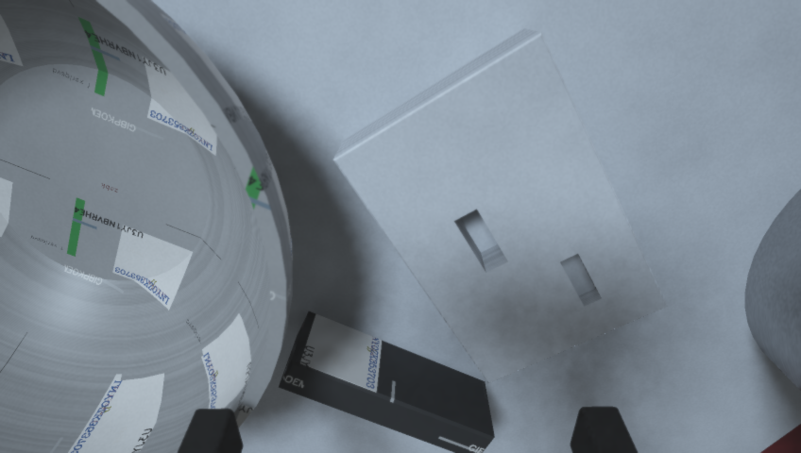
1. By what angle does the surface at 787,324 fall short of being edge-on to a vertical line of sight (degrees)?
about 0°
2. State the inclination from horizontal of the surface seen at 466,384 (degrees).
about 90°
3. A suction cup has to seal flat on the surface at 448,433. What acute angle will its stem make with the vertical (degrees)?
about 0°
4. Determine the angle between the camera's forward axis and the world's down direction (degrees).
about 25°
